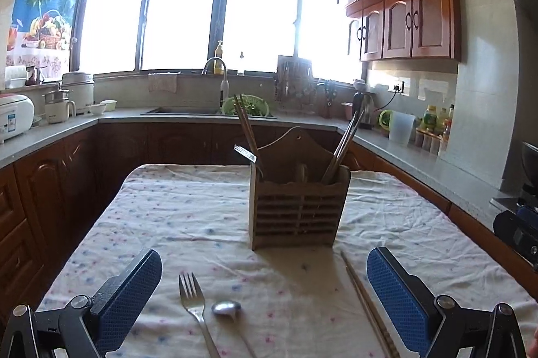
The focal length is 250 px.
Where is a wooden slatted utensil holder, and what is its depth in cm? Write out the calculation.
Location: (297, 212)
Edges: (299, 128), (299, 245)
Size in pixels = 245 − 128 = 117 px
True size ≈ 19.0 cm
Depth = focal length × true size / size in pixels = 250 × 19.0 / 117 = 40.6 cm
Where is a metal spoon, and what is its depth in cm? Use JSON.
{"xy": [227, 307], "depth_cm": 26.4}
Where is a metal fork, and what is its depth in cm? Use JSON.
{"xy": [193, 302], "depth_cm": 27.1}
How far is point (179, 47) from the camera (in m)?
1.811
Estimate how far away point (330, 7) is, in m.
1.772
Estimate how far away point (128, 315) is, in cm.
7.2
